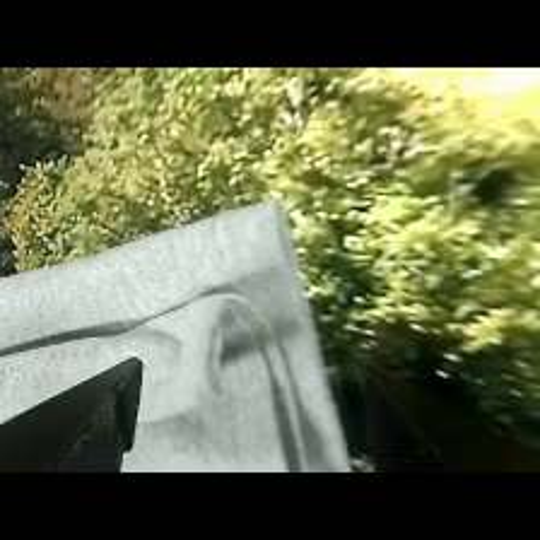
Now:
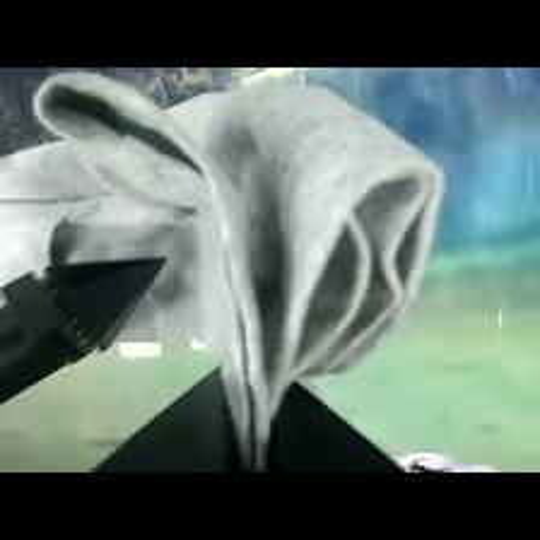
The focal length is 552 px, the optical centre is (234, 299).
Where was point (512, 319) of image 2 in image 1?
out of view
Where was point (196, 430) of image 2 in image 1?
on the gripper
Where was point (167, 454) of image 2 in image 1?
on the gripper
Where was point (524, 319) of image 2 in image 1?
out of view
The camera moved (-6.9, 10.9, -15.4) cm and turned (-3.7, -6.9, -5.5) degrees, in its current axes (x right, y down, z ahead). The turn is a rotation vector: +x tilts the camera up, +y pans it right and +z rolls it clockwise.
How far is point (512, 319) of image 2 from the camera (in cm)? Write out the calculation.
Same point in image 1: out of view, so can't triangulate
Estimated depth ≈ 35.6 cm
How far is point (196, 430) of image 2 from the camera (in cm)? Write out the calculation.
Same point in image 1: it moves with the camera, so can't triangulate
Estimated depth ≈ 11.4 cm
